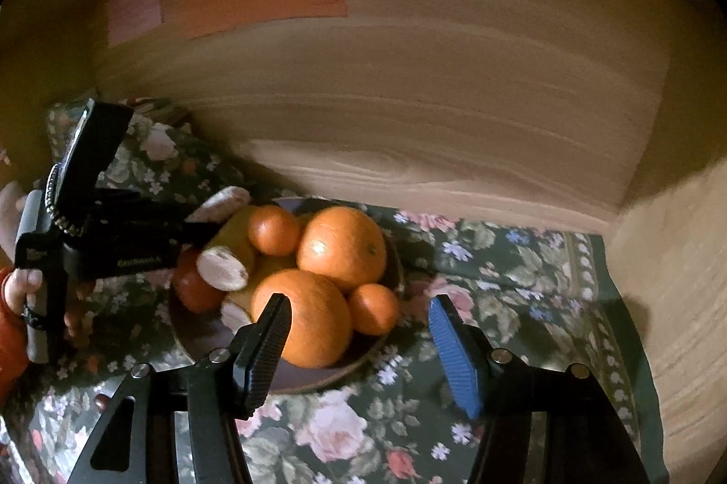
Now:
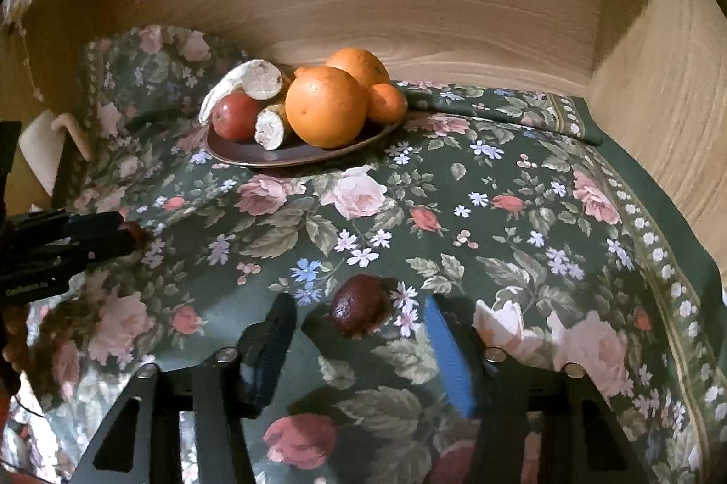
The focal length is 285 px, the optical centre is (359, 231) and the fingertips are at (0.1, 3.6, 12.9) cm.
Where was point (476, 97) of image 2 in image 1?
[485, 248]
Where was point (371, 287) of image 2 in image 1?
out of view
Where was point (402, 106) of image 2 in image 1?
[395, 313]
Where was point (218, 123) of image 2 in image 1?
[178, 291]
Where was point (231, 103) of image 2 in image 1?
[191, 283]
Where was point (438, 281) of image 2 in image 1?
out of view
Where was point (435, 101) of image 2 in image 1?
[437, 259]
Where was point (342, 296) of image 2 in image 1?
out of view
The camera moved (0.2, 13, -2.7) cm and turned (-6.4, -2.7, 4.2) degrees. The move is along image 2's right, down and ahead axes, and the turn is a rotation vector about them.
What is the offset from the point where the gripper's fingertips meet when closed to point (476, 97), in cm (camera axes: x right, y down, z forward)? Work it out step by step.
In image 1: (485, 248)
Lens distortion: too large to triangulate
Depth by eye ≈ 27.3 cm
Right of the camera ≈ 13.1 cm
Down from the camera ≈ -15.0 cm
From the fingertips = (right, down, depth) - fingertips = (13.1, -15.0, 27.3) - (0.1, 3.6, 12.9) = (13.0, -18.6, 14.4) cm
Would the fingertips close on that exact spot? no
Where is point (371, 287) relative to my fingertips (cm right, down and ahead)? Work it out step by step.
In image 1: out of view, so can't triangulate
Depth by eye ≈ 12.1 cm
Right of the camera = (x - centre x) * depth / focal length = (371 - 359) * 12.1 / 285 = 0.5 cm
Down from the camera = (y - centre y) * depth / focal length = (287 - 231) * 12.1 / 285 = 2.4 cm
From the fingertips = (right, down, depth) - fingertips = (0.5, 2.4, 12.1) - (0.1, 3.6, 12.9) = (0.4, -1.2, -0.8) cm
Would the fingertips close on that exact spot? maybe
